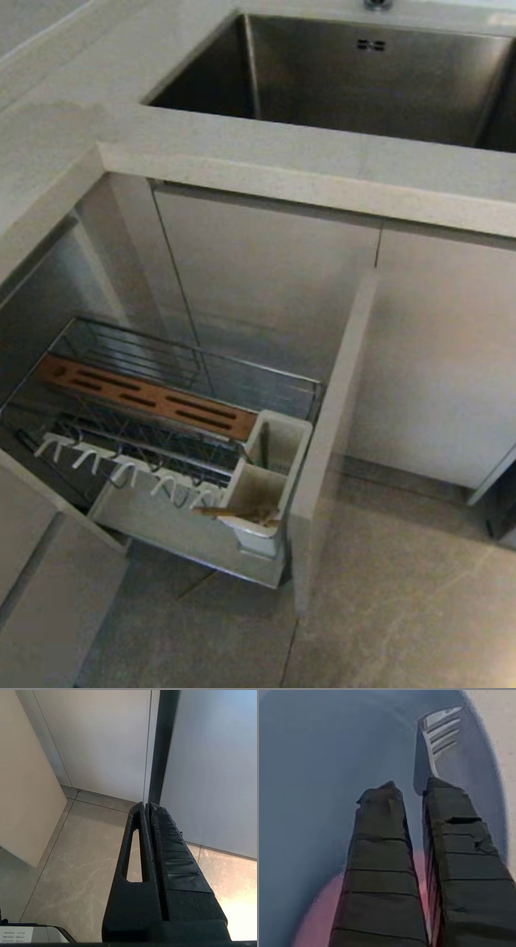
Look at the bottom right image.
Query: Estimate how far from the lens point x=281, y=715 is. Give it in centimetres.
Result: Approximately 19.5 centimetres.
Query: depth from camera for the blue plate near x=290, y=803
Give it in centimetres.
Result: Approximately 20.9 centimetres.
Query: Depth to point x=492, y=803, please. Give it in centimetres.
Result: Approximately 28.7 centimetres.
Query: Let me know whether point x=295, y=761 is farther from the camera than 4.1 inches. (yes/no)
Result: Yes.
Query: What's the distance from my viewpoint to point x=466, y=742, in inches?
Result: Approximately 10.5 inches.
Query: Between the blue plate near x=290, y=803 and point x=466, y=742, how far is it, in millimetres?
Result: Approximately 98 millimetres.
